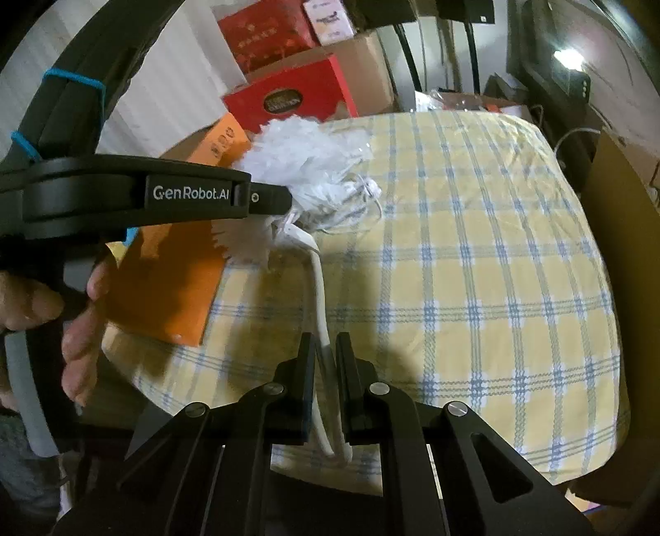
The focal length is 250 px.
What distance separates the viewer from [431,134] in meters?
0.245

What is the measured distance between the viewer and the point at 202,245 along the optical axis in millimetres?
204

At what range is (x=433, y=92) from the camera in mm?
518

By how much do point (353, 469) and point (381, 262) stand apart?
0.142m

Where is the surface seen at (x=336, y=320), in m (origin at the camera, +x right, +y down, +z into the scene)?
(0.009, 0.032, 0.171)

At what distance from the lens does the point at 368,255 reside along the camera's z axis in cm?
18.9

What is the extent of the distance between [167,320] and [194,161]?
139mm

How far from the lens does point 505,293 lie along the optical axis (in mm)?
137

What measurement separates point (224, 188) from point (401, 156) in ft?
0.711

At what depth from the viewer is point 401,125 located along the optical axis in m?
0.272

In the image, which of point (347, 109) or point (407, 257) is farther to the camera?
point (347, 109)

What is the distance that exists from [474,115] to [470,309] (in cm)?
27.4

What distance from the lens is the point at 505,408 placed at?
4.00 inches

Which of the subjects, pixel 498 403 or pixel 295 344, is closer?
pixel 498 403

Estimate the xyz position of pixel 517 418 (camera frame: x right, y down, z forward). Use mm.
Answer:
(111, 83, 95)

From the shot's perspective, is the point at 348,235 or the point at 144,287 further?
the point at 348,235

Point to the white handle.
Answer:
(319,297)

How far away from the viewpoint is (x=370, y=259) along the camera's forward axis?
0.188 metres
